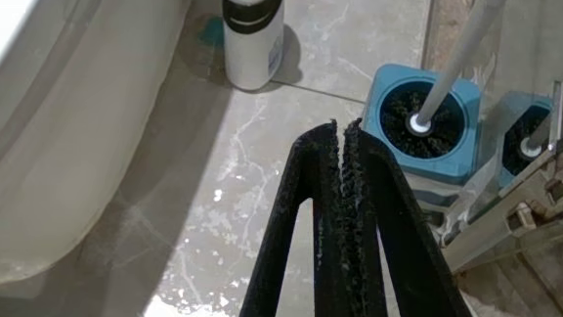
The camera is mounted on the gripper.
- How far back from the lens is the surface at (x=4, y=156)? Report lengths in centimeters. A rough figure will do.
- 38 cm
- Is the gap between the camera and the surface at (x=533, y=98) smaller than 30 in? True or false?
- true
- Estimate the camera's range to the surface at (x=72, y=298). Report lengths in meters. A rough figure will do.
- 0.63 m
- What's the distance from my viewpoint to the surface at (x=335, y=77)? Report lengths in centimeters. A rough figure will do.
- 75 cm
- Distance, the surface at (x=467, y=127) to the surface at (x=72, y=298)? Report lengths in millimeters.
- 418 mm
